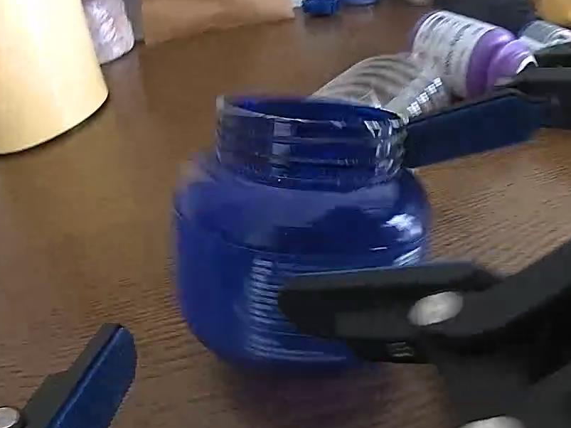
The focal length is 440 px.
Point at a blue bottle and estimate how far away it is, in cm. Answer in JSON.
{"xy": [306, 185], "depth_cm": 12.3}
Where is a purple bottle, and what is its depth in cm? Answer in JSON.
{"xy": [472, 54], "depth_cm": 27.4}
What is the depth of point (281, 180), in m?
0.124
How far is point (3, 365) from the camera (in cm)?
16.6
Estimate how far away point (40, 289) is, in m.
0.205
